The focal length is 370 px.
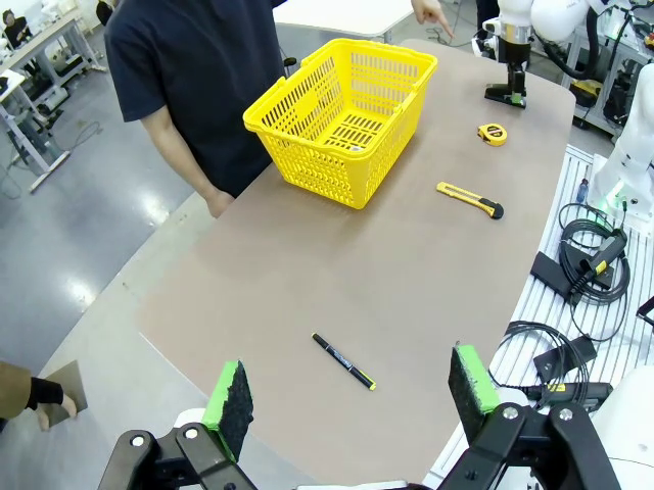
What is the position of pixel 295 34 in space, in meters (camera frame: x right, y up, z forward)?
(-0.276, 1.985, 3.011)

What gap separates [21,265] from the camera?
198.6cm

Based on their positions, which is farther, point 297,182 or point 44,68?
point 44,68

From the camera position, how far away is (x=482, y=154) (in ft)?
2.52

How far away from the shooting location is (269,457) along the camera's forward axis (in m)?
1.25

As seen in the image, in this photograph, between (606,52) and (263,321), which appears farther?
(606,52)

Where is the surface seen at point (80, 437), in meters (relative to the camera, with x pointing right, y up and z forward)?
(-1.179, -0.905, 1.330)

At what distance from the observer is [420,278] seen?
63.2 cm

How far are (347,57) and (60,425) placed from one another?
6.590ft

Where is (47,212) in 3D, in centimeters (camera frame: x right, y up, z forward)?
(-210.2, 27.5, 222.8)

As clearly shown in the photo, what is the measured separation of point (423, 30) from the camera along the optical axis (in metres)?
2.80

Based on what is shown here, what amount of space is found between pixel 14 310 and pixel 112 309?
3.131 ft

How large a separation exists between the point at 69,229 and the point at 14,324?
2.499ft

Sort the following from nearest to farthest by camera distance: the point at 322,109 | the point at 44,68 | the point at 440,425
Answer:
the point at 440,425 < the point at 322,109 < the point at 44,68

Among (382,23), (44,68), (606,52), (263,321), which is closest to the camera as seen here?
(263,321)

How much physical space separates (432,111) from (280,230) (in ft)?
1.62

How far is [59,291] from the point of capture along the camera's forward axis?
1.83 meters

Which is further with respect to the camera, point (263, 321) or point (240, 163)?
point (240, 163)

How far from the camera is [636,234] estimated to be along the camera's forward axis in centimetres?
76.4

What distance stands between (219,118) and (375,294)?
550mm

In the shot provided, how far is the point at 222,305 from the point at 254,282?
0.244ft

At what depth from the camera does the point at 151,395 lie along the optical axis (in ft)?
4.68

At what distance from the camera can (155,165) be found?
228.6 centimetres
